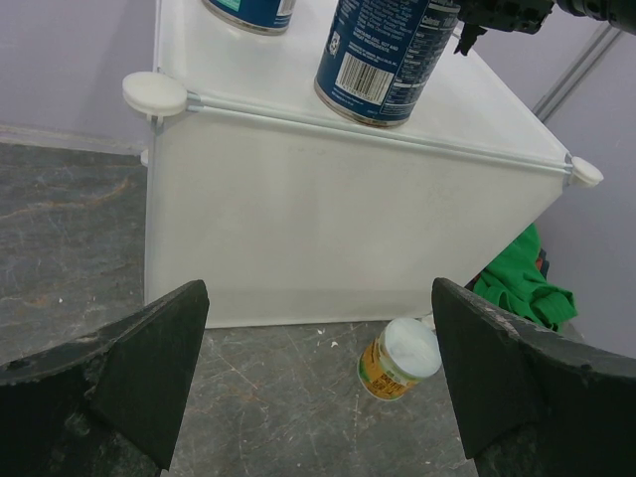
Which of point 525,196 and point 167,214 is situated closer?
point 167,214

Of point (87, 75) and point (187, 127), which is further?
point (87, 75)

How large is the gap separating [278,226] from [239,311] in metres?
0.154

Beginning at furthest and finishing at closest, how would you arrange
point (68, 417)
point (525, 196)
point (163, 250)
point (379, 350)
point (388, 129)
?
point (379, 350) > point (525, 196) > point (163, 250) > point (388, 129) > point (68, 417)

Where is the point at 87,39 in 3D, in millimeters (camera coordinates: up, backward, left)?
(256, -494, 304)

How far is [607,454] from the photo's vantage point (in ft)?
0.201

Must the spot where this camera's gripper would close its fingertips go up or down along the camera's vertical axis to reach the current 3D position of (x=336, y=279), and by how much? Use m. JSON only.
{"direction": "down", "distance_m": 0.029}

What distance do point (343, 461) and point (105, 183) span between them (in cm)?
49.2

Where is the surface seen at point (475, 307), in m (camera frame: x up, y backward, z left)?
(-0.020, -0.110, -0.043)

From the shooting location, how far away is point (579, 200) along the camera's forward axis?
2.503 ft

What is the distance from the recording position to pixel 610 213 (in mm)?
713

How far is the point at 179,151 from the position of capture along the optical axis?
0.261m

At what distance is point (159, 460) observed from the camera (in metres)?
0.104

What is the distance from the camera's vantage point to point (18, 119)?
0.549 metres

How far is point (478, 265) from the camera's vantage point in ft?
1.626

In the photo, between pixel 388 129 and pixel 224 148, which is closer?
pixel 224 148

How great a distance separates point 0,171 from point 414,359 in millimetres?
590

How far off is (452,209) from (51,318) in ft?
1.456

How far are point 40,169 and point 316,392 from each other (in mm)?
487

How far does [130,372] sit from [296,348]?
42.3 cm

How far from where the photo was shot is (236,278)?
39.6 centimetres

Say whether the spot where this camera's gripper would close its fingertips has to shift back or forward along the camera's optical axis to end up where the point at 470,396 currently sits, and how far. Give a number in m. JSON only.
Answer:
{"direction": "back", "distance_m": 0.039}

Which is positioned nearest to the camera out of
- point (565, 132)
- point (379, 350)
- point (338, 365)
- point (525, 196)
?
point (525, 196)

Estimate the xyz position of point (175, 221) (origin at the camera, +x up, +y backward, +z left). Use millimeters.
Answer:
(13, -311, 119)

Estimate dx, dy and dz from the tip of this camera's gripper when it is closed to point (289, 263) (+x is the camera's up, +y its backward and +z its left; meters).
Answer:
(-0.007, -0.249, 0.033)

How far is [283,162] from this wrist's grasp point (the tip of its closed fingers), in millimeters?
164

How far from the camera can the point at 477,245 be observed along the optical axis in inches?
17.94
